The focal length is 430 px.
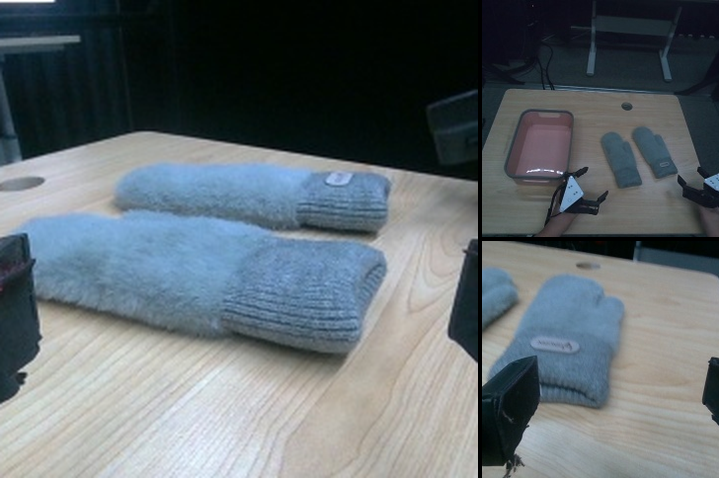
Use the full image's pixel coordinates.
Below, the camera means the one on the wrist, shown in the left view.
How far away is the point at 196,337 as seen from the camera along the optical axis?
0.695ft

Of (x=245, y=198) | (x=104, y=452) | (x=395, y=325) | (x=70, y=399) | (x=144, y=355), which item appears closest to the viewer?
(x=104, y=452)

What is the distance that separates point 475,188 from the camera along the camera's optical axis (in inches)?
16.04

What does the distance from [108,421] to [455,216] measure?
0.30 m

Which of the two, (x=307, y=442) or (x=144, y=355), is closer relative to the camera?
(x=307, y=442)

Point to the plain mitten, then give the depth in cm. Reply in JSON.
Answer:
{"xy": [180, 263], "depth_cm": 22.1}

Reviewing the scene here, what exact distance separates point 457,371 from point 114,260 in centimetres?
16.9

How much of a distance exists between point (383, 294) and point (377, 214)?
72 millimetres

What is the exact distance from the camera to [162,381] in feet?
0.61

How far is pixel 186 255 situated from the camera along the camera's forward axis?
228mm

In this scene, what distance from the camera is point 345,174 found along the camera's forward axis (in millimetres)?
339

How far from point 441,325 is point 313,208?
0.12 metres

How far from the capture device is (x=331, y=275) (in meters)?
0.19

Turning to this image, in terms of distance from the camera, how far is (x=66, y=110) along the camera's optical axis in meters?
1.74

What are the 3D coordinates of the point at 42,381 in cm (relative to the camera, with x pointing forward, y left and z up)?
(18.2, 8.6, -6.3)

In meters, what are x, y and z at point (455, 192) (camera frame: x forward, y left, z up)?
(0.396, -0.189, 0.041)

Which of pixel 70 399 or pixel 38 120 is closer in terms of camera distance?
pixel 70 399

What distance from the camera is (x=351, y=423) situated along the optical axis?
167mm
